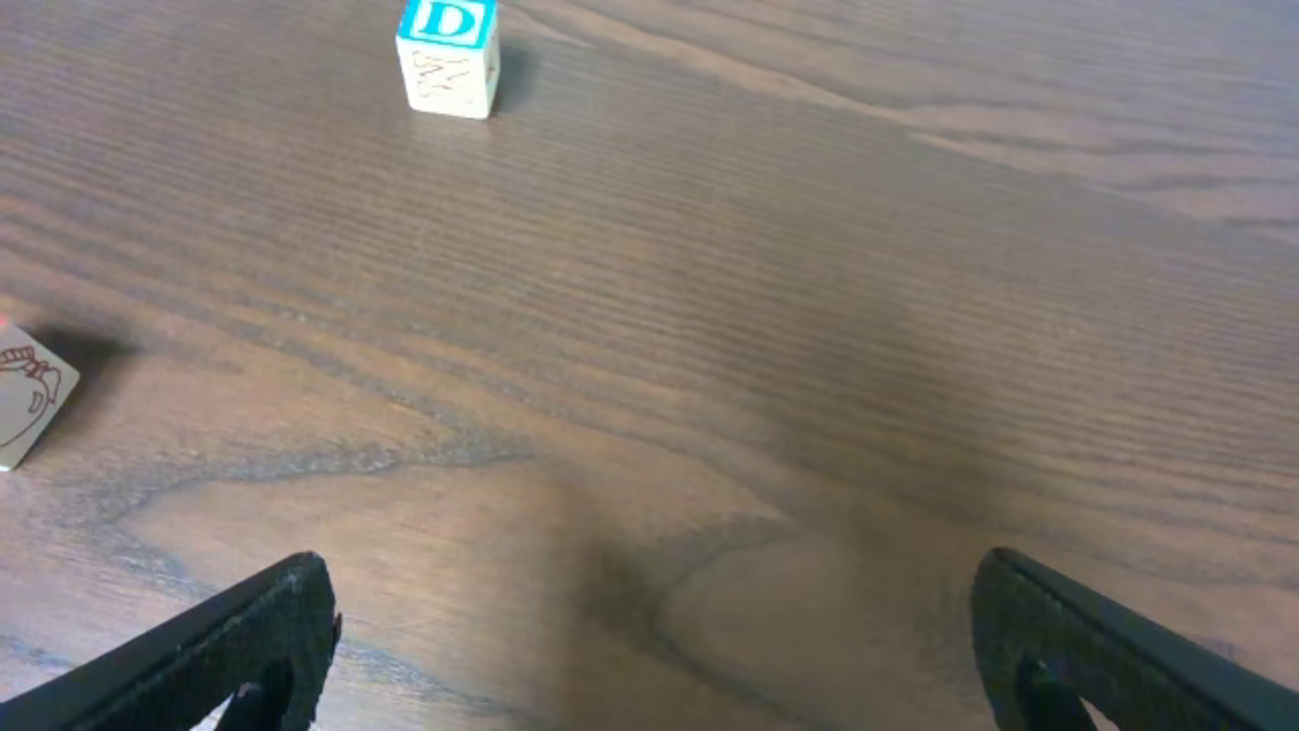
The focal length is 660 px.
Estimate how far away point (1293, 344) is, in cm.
25.2
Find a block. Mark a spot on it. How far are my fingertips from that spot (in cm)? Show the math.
Where the fingertips would meet: pixel (642, 604), depth ≈ 9.5 cm
Block: pixel (449, 39), depth ≈ 22.2 cm
Forward = object depth − fingertip depth = 22.2 − 9.5 = 12.7 cm
Right of the fingertips ≈ -6.6 cm
Down from the fingertips ≈ -14.4 cm
Straight-line distance = √(forward² + right² + down²) = √(12.7² + (-6.6)² + (-14.4)²) = 20.3 cm
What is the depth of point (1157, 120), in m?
0.308
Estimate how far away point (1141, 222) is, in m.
0.274
